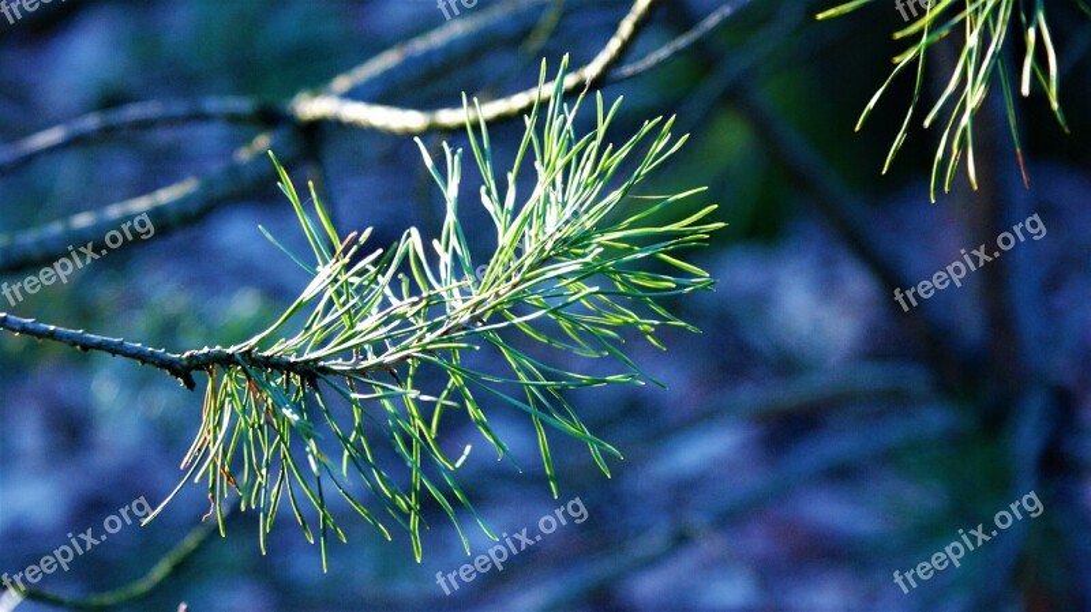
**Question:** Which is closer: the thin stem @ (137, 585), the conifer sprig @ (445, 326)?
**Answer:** the conifer sprig

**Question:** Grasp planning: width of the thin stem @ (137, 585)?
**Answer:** 0.6 cm

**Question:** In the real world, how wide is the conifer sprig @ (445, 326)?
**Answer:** 12.7 cm

